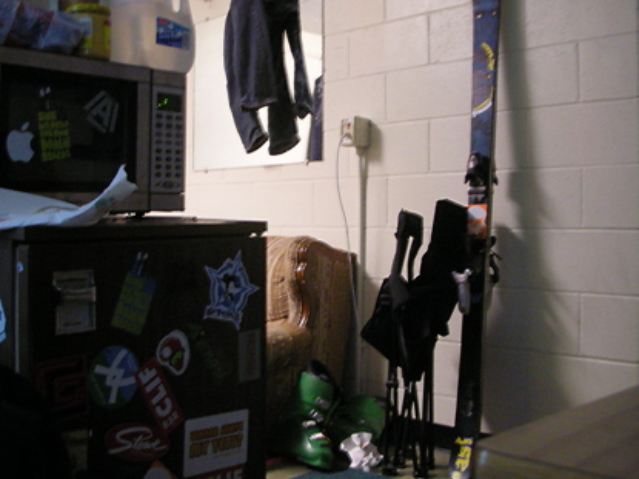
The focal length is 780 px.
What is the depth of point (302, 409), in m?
2.592
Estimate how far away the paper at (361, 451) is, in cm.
262.9
